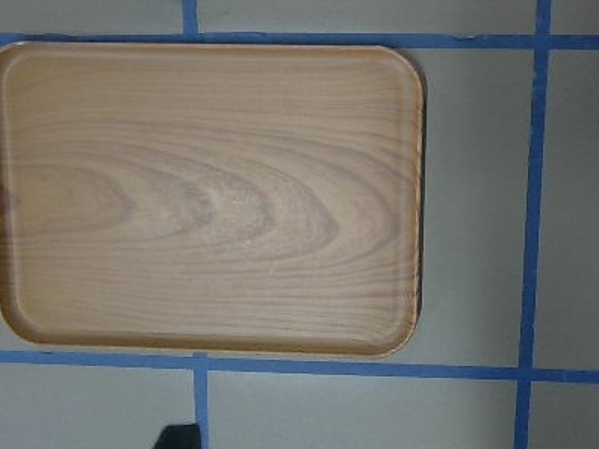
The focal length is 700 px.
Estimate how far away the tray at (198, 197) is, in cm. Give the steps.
Real span ~ 22.0 cm
Edge pixels: (200, 348), (204, 45)
Apparent span = sqrt((204 - 200)**2 + (348 - 45)**2) = 303 px
Distance = focal length * real span / apparent span = 700 * 22.0 / 303 = 50.8 cm
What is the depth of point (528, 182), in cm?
48.8
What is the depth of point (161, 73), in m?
0.487
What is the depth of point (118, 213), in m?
0.504
